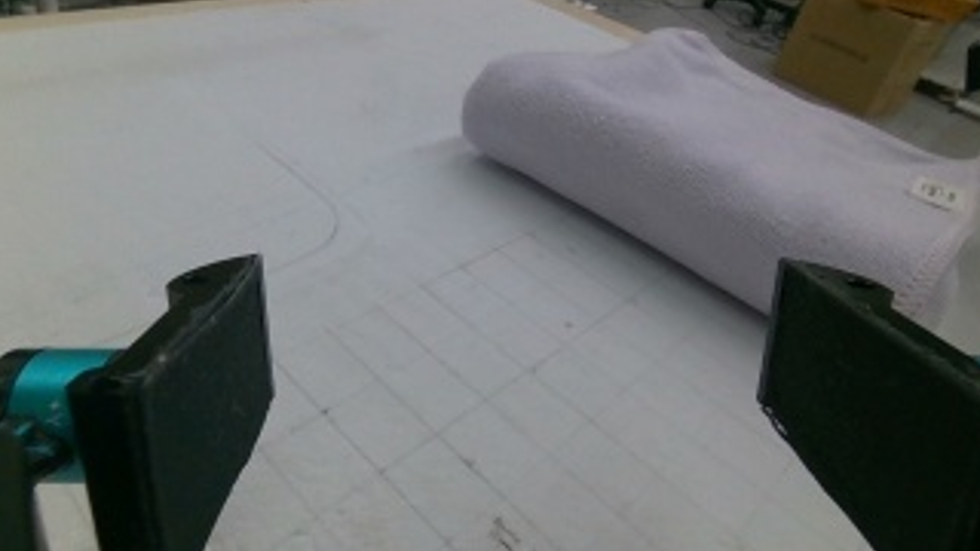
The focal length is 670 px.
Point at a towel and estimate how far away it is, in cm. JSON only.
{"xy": [748, 179], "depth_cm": 23.3}
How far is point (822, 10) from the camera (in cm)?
245.3
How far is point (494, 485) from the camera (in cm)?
16.9
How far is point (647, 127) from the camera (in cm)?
25.2
